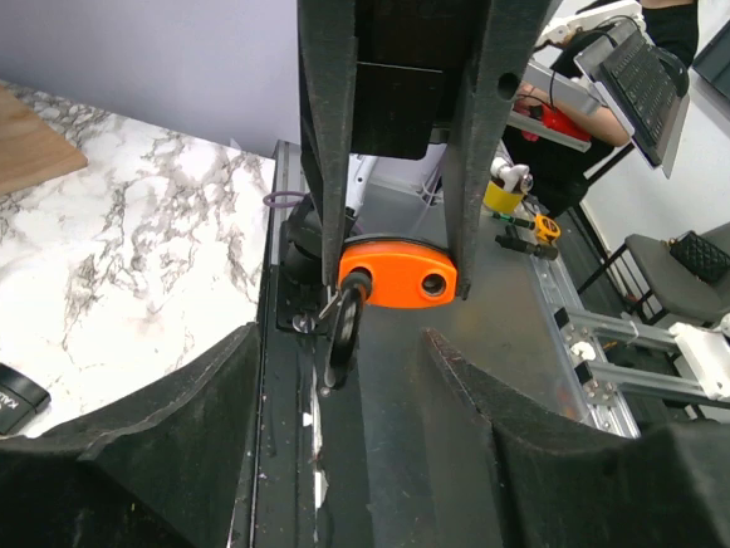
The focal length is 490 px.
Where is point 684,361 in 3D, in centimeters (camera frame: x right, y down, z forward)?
(60.6, 16.6, 93.2)

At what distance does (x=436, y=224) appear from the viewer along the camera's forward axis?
0.917 metres

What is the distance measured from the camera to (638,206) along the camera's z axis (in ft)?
8.583

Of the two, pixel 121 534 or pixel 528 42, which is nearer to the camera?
pixel 121 534

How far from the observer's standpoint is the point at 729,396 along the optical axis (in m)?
0.846

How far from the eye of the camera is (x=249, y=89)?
0.808m

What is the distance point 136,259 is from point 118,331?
0.109 meters

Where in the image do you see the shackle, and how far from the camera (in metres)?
(344, 341), 0.144 metres

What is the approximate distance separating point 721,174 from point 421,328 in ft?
7.160

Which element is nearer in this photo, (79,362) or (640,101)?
(79,362)

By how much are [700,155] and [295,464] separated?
8.334 feet

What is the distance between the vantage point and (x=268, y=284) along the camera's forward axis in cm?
67.3

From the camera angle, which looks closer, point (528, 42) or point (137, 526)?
point (137, 526)

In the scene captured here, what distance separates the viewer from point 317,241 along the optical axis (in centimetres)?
59.8

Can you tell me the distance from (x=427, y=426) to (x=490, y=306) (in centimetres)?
29.7

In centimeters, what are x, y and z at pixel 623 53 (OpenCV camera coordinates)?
(36.2, -30.9, 68.9)

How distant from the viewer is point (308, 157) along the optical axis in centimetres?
22.0

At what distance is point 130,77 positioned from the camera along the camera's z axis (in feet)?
2.533
